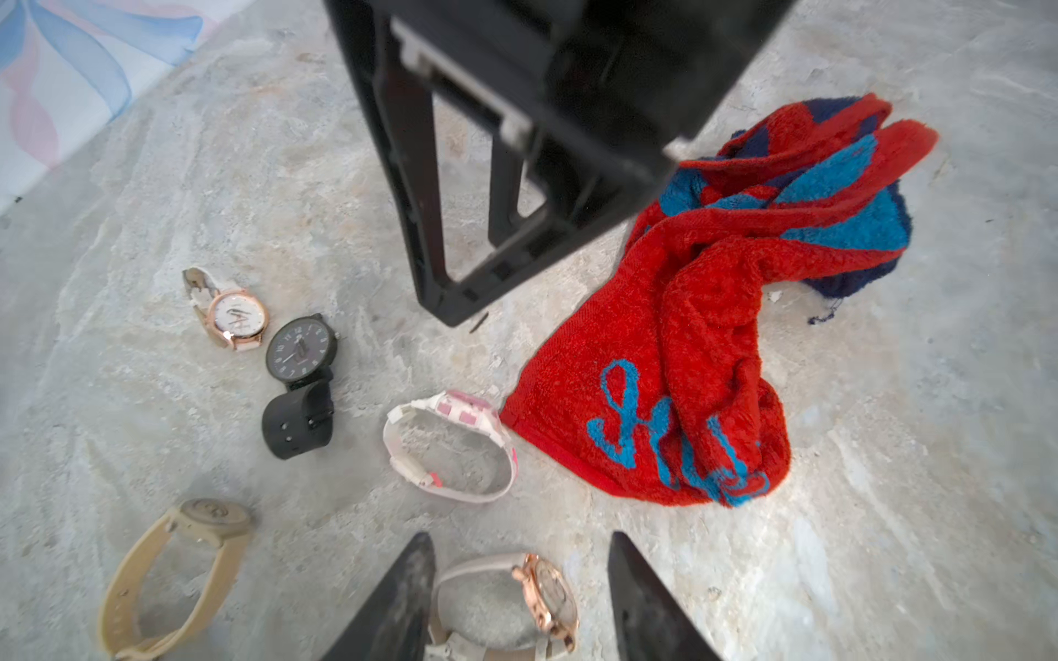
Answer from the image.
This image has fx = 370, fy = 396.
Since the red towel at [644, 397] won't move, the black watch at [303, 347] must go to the right in the image to meet it.
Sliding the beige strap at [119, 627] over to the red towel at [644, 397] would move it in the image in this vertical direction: up.
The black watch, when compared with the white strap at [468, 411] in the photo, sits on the left.
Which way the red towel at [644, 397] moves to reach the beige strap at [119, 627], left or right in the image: left.
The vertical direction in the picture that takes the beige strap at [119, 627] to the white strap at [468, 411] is up.
